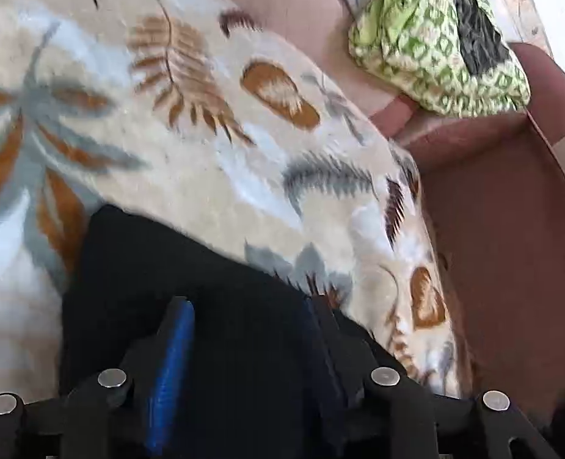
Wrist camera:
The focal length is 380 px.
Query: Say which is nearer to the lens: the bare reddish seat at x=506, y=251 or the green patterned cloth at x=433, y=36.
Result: green patterned cloth
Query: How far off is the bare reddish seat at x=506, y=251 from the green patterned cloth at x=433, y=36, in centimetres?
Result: 46.8
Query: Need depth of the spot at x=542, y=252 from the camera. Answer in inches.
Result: 26.2
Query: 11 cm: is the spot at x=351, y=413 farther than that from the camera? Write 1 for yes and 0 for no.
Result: 0
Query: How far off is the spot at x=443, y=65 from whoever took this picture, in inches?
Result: 25.7
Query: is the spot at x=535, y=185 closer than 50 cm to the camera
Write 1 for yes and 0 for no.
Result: 0
